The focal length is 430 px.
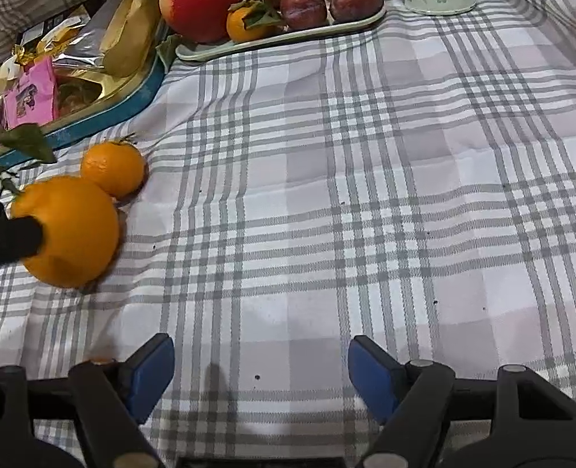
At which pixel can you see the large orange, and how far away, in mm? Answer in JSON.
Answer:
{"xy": [69, 236], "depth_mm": 219}

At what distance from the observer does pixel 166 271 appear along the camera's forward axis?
245 mm

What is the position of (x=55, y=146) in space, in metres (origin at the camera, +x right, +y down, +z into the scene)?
(-0.211, -0.081, 0.342)

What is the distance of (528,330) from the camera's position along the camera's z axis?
0.17 meters

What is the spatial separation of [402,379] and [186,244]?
0.592 ft

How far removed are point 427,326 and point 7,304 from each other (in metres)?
0.29

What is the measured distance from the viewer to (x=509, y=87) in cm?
24.7

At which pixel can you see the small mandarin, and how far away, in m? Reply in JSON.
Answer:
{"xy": [113, 166], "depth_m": 0.262}

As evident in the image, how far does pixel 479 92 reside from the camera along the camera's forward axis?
25.1 cm

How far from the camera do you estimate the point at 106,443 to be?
2.29 inches

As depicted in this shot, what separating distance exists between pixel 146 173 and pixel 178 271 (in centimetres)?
8.9

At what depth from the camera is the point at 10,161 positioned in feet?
1.15

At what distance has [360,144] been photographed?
0.25 metres

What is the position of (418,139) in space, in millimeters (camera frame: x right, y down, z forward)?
(78, -56, 244)

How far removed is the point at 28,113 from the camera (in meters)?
0.34

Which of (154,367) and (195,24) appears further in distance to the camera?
(195,24)

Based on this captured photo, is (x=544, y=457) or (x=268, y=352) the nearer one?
(x=544, y=457)

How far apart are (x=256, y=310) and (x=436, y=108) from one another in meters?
0.17

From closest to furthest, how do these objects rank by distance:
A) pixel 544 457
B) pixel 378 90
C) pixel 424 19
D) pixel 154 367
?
pixel 544 457, pixel 154 367, pixel 378 90, pixel 424 19

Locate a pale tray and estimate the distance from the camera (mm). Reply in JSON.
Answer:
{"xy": [282, 36], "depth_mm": 318}
